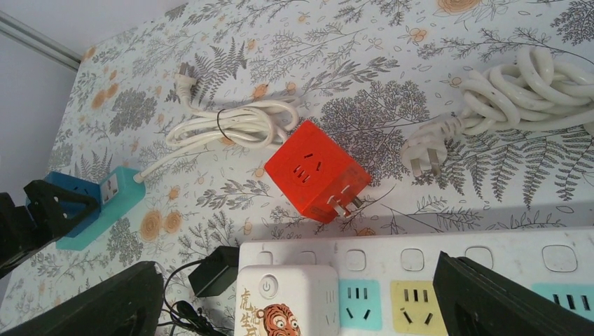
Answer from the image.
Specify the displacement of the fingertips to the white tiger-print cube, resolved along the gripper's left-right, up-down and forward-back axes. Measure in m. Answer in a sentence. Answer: Travel 0.010 m left, 0.082 m down and 0.062 m forward.
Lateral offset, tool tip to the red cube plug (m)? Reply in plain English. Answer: 0.008 m right to line up with the red cube plug.
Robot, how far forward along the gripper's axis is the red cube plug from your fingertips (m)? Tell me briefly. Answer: 0.143 m.
